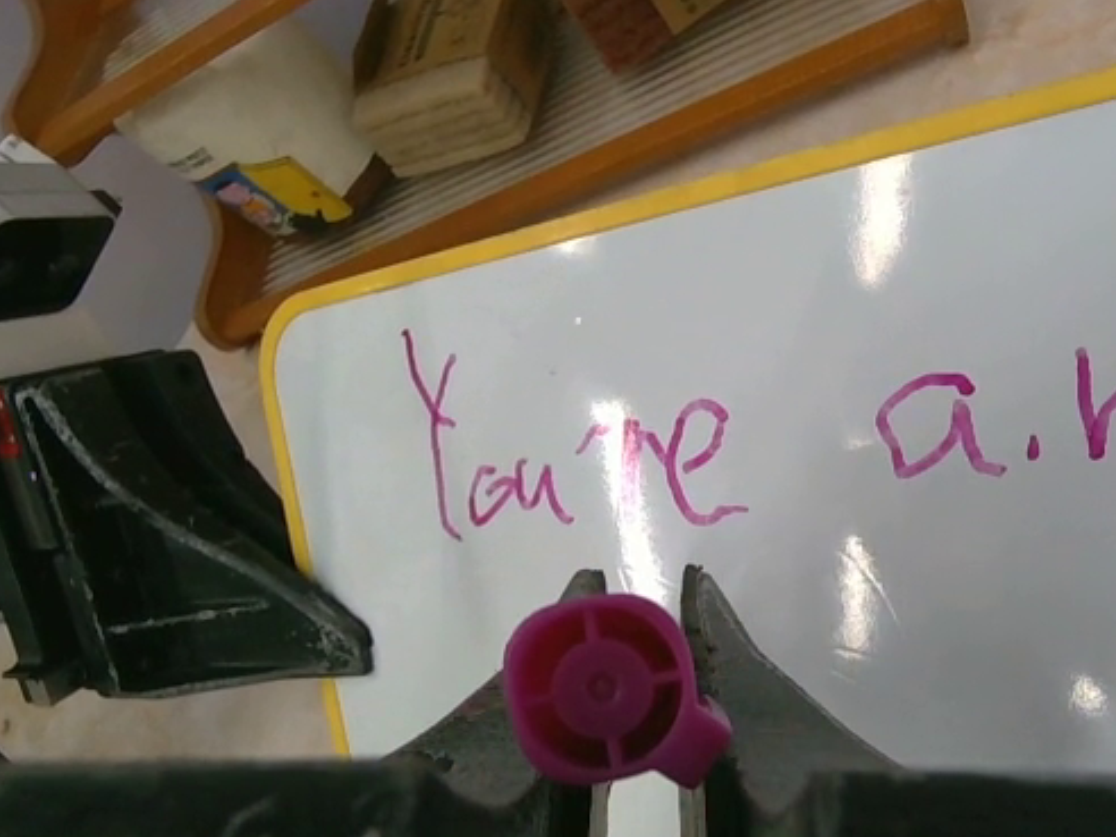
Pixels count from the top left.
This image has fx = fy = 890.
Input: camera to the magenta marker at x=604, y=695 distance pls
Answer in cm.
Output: About 7.7 cm.
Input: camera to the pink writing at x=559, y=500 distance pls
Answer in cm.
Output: About 22.6 cm.
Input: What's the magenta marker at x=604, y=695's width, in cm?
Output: About 1.7 cm.
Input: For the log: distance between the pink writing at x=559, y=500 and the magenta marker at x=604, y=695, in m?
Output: About 0.151 m.
